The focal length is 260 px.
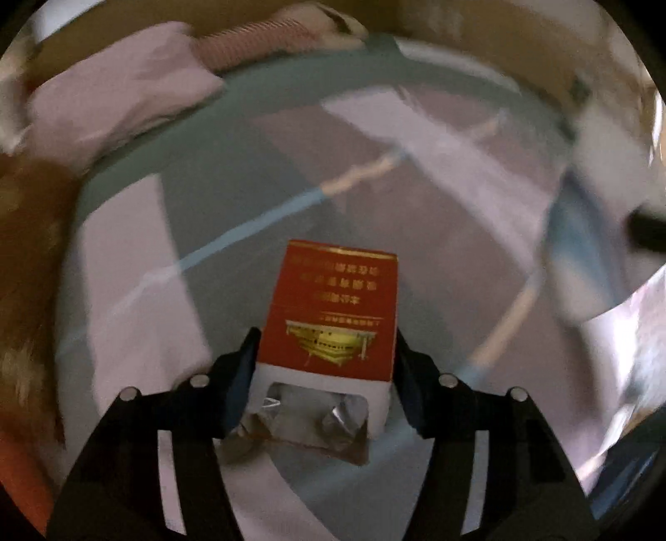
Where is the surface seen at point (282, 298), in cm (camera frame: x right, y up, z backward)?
(-1.8, -1.3, -10.9)

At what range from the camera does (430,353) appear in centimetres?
16.4

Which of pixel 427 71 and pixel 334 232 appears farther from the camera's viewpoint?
pixel 427 71

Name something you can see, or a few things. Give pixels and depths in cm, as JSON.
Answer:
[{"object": "patchwork bedcover", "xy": [416, 200], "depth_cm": 23.7}, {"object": "red cigarette pack", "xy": [333, 304], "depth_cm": 10.7}]

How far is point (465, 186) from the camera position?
0.250 m

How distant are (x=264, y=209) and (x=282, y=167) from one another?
6.5 cm

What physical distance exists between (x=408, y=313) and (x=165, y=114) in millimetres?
548

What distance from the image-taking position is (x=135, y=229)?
23.1cm

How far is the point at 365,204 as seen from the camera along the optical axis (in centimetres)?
23.5

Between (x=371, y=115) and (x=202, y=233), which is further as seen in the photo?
(x=371, y=115)

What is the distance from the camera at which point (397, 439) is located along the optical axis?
13.4cm

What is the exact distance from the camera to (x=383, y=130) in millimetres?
309

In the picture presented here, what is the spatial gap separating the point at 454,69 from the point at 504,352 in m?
0.899

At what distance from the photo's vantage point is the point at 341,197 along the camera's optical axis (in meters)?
0.240

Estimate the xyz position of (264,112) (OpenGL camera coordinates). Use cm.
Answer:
(-9.6, 25.5, -35.4)

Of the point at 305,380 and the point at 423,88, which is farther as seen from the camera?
the point at 423,88

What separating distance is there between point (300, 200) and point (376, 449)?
0.218 meters

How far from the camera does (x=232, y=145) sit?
0.988 ft
